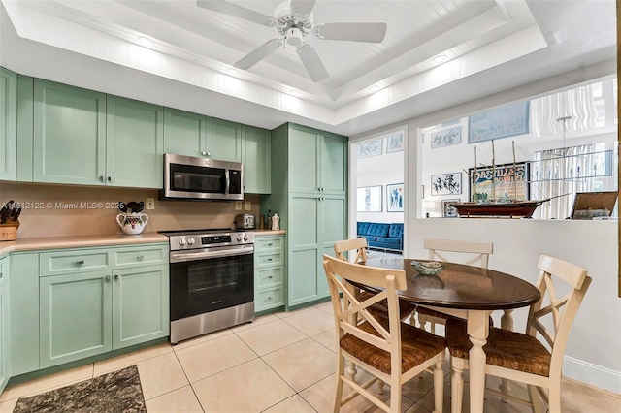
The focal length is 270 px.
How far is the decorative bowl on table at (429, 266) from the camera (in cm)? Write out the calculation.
Edge pixels: (412, 266), (444, 266)
Physical size ≈ 20.4 cm
Size in pixels = 444 - 412 = 32 px
Depth = focal length · physical size / size in pixels = 270 · 20.4 / 32 = 172.1 cm
